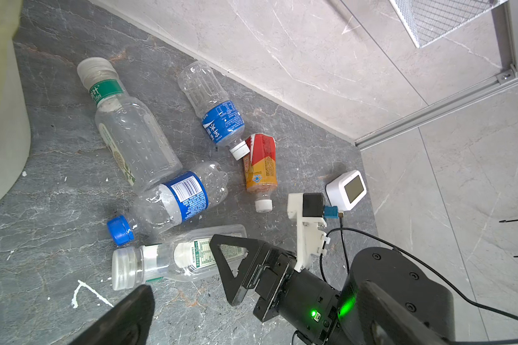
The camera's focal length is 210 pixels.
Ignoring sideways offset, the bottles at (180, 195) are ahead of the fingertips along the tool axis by 16.9 centimeters.
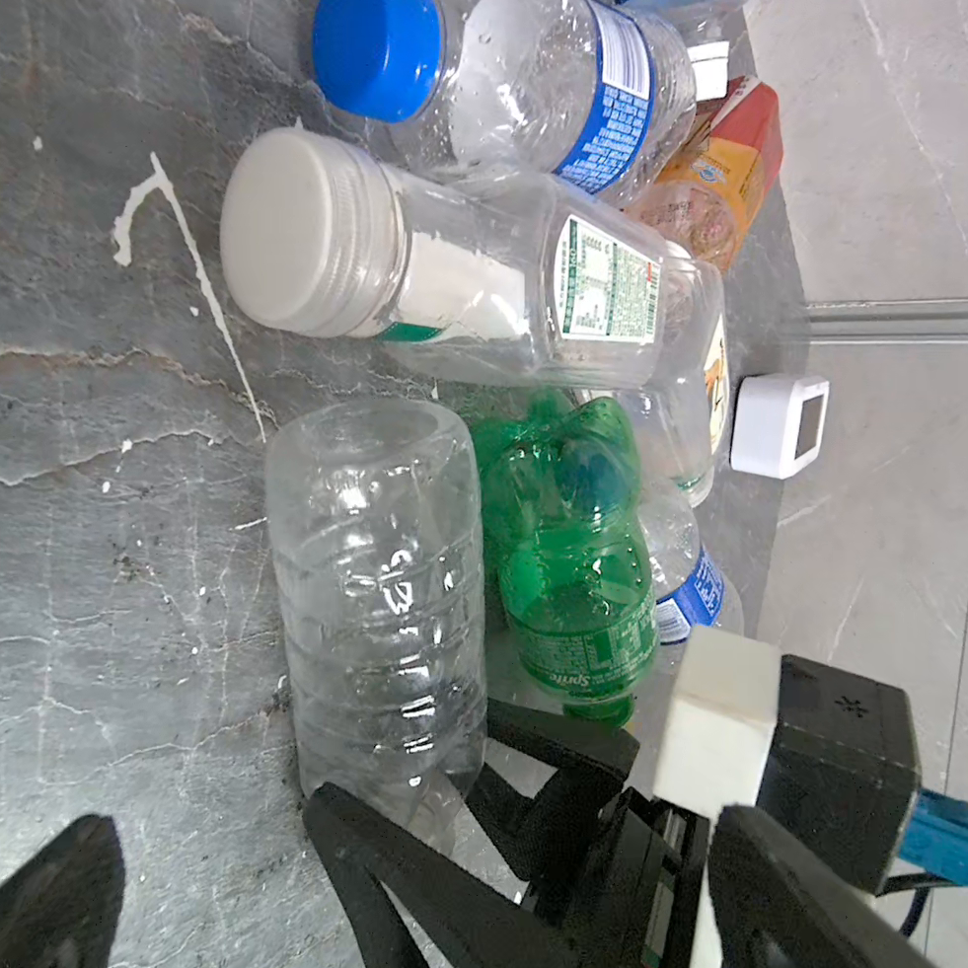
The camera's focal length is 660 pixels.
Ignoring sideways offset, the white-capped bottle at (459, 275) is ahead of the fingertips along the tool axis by 10.7 centimeters.
